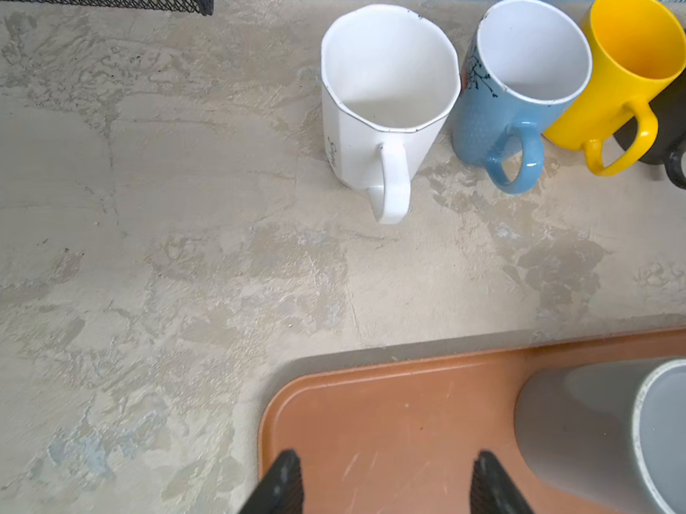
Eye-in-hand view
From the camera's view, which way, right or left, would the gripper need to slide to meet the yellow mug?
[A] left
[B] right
[B]
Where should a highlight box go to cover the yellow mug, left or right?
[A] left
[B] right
[B]
